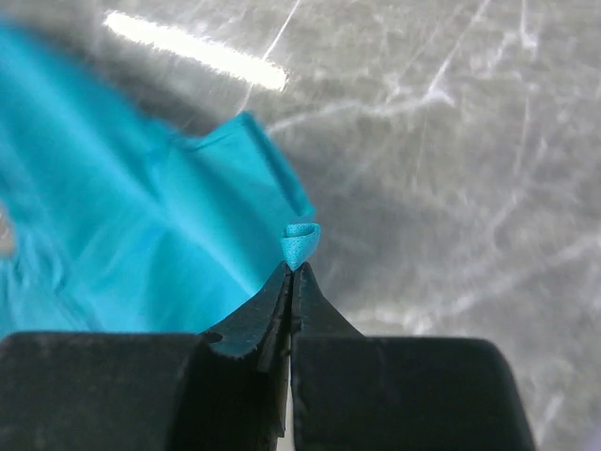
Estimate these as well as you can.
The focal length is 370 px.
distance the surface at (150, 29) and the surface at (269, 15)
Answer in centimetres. 9.7
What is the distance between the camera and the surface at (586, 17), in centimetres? 24.9
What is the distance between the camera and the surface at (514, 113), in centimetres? 27.1
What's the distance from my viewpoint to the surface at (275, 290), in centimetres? 10.9
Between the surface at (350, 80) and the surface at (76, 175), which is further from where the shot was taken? surface at (76, 175)
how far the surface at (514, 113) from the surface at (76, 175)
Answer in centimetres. 36.4
